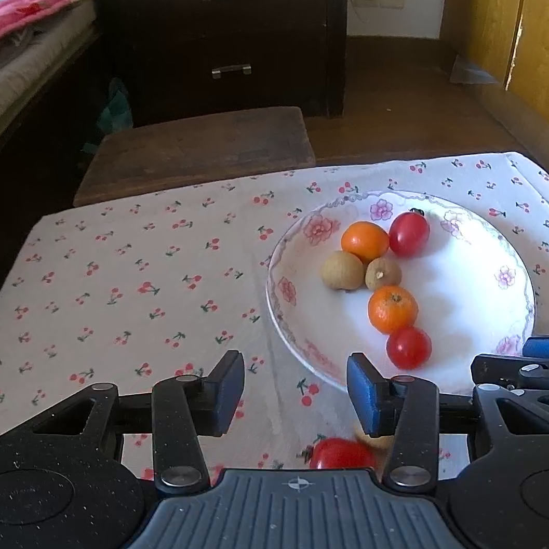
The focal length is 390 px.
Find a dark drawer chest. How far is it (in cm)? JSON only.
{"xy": [240, 22], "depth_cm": 73.7}
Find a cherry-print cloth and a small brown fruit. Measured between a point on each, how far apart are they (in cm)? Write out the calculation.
Cherry-print cloth: pixel (133, 292), depth ≈ 29.6 cm
Small brown fruit: pixel (344, 270), depth ≈ 26.9 cm
Difference in the image plane ≈ 16.6 cm
Depth difference = 29.6 - 26.9 = 2.7 cm
Total distance = √(difference in the image plane² + depth difference²) = √(16.6² + 2.7²) = 16.8 cm
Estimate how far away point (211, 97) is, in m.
0.867
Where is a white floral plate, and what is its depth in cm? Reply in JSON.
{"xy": [470, 287], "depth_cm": 27.3}
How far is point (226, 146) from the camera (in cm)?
43.1
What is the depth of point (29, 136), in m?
0.426
